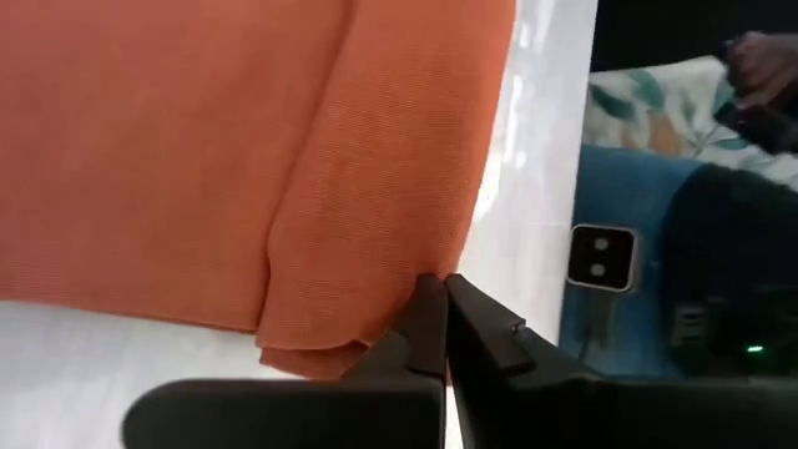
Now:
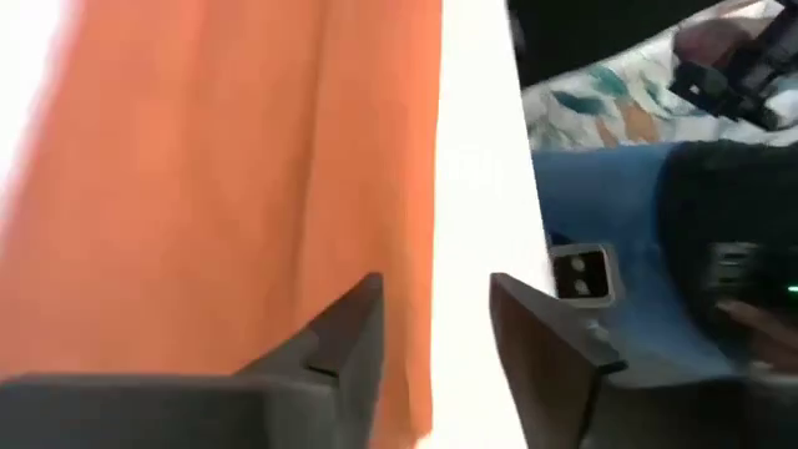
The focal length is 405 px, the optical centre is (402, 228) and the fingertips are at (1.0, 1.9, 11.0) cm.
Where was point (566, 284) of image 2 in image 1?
[582, 266]
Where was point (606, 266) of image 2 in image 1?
[631, 253]
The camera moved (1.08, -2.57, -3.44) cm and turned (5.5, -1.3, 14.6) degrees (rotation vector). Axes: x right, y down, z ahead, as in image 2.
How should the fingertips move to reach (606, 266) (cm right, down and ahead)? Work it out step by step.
Match in image 1: (631, 253)
Lens distortion: small
With the camera's turn undone = (631, 253) rotated by (-5.5, 1.3, -14.6) degrees = (648, 231)
Parallax in x = 648 - 606 = 42 px
Pixels from centre = 648 - 402 = 246 px
Depth = (focal length × move right - pixels from centre × move ahead) / parallax = (405 × 1.08 - 246 × (-3.44)) / 42 = (437.4 - (-846.24)) / 42 = 1283.64 / 42 = 30.6 cm
Right of the camera = (x - centre x) × depth / focal length = (606 - 402) × 30.6 / 405 = 15.4 cm
Down from the camera = (y - centre y) × depth / focal length = (266 - 228) × 30.6 / 405 = 2.9 cm
From the fingertips = (right, down, depth) - fingertips = (15.4, 2.9, 30.6) - (1.0, 1.9, 11.0) = (14.4, 1.0, 19.6) cm
Between the fingers? no
